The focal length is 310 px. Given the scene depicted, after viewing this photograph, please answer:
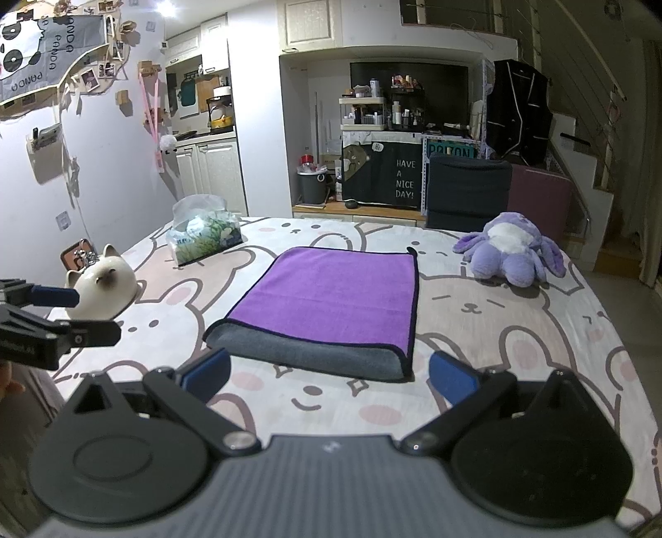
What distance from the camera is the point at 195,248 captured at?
2.153 feet

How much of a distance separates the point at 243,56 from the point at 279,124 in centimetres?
66.6

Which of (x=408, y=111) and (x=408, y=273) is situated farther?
(x=408, y=111)

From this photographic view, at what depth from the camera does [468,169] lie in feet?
3.78

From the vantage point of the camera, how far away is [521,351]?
15.08 inches

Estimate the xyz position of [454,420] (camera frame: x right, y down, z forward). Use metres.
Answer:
(0.029, 0.033, 0.063)

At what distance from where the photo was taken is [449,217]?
1.29 m

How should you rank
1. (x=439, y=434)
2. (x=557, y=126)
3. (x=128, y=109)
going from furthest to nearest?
(x=557, y=126)
(x=128, y=109)
(x=439, y=434)

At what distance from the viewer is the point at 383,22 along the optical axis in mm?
1458

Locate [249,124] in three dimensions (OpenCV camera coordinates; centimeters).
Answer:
(-64.2, -122.9, 214.4)

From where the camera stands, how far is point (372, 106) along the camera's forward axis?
1.99m

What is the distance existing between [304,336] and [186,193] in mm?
2793

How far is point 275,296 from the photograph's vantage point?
0.53 m

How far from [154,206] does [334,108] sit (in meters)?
1.81

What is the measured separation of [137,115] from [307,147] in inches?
67.47

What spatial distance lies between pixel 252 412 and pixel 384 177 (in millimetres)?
2132

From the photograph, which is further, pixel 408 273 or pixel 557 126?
pixel 557 126

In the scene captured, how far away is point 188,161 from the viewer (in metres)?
2.48

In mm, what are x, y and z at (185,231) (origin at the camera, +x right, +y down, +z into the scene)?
(-335, -115, 648)

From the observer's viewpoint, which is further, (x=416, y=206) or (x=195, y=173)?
(x=195, y=173)

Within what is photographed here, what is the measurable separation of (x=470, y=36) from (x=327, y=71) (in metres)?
1.24

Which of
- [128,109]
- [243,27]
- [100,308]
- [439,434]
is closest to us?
[439,434]

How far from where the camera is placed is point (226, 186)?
2.53 metres
